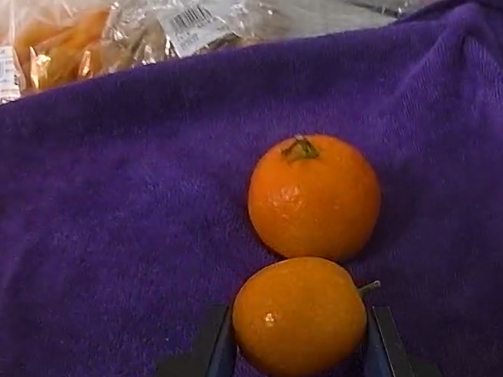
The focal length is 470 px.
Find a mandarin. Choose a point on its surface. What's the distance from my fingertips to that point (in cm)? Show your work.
Where the fingertips would meet: pixel (303, 330), depth ≈ 12.9 cm
Mandarin: pixel (312, 196), depth ≈ 14.0 cm
Ahead = object depth - fingertip depth = 14.0 - 12.9 = 1.1 cm
Right of the fingertips ≈ 0.3 cm
Down from the fingertips ≈ -3.9 cm
Straight-line distance = √(ahead² + right² + down²) = √(1.1² + 0.3² + (-3.9)²) = 4.1 cm
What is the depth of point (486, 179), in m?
0.16
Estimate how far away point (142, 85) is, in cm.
21.2
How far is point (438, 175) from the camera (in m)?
0.17
